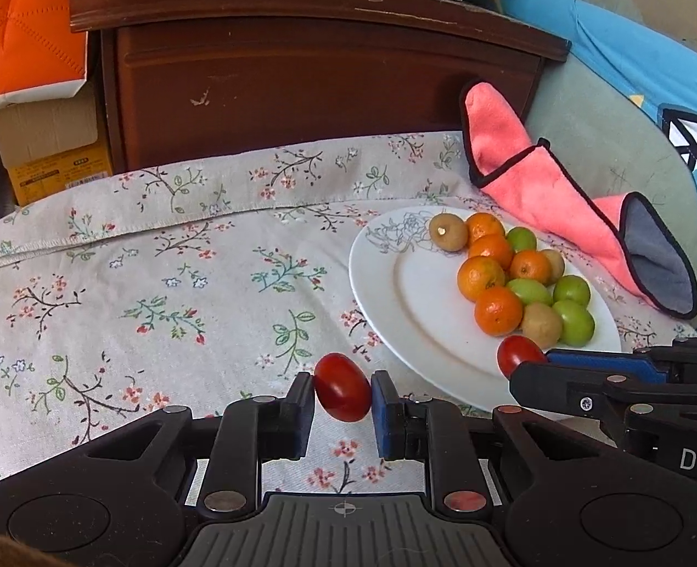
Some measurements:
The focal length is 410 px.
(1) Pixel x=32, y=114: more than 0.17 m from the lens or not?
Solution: Yes.
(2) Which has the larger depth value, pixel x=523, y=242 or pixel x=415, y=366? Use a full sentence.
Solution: Of pixel x=523, y=242 and pixel x=415, y=366, the more remote from the camera is pixel x=523, y=242.
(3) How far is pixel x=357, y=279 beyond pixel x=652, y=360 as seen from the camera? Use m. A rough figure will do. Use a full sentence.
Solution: In this image, pixel x=357, y=279 is behind pixel x=652, y=360 by roughly 0.12 m.
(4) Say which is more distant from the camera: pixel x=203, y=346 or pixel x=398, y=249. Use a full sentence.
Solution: From the camera's viewpoint, the farther of pixel x=203, y=346 and pixel x=398, y=249 is pixel x=398, y=249.
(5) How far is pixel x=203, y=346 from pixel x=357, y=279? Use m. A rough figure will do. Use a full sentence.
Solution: A string stretched from pixel x=203, y=346 to pixel x=357, y=279 would measure 0.10 m.
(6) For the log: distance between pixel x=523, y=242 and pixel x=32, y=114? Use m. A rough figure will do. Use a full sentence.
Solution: Pixel x=32, y=114 lies at a distance from pixel x=523, y=242 of about 0.48 m.
